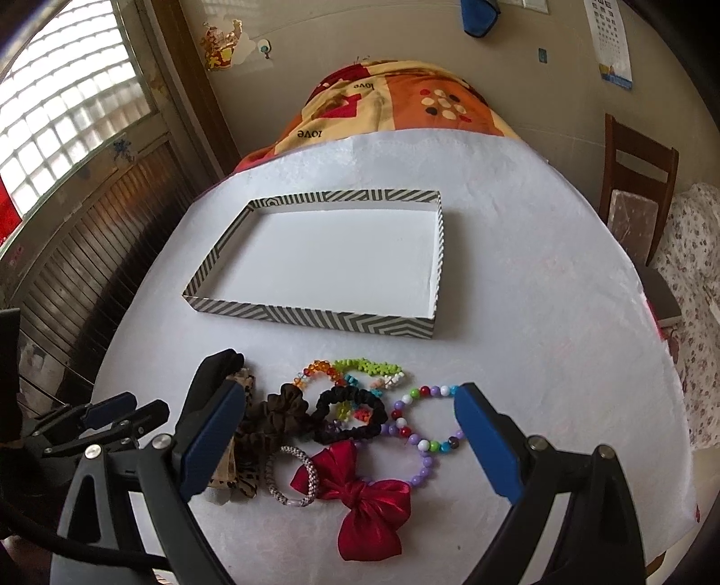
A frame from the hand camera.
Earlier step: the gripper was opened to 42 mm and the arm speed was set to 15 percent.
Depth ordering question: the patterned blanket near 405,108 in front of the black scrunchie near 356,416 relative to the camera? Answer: No
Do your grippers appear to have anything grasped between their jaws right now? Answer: No, my grippers do not appear to be grasping anything.
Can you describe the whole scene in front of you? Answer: I see a white-covered table with a pile of hair accessories and beaded bracelets near my grippers, and an empty shallow tray with a striped rim behind them. A patterned orange and yellow cloth lies beyond the table's far edge. There is a bright window on the left and a wooden chair on the right.
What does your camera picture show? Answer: It shows robot grippers over a white table holding assorted hair accessories, beaded bracelets and an empty striped-rim tray.
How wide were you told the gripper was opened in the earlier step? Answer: The gripper was opened to 42 mm.
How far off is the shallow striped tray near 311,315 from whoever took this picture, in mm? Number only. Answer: 280
